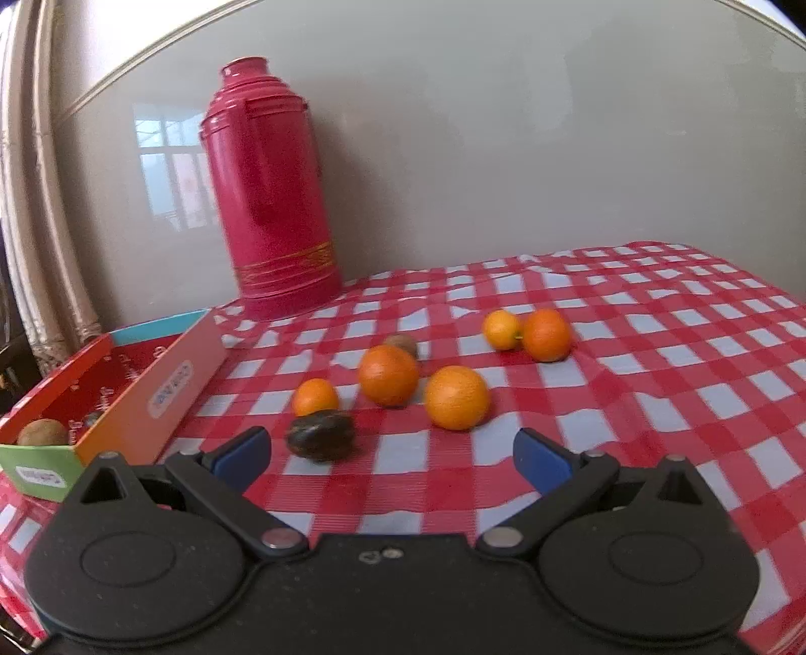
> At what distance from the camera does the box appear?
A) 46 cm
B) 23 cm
B) 23 cm
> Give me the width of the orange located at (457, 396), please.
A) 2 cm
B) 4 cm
B) 4 cm
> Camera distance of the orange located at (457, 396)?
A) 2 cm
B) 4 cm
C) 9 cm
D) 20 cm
D) 20 cm
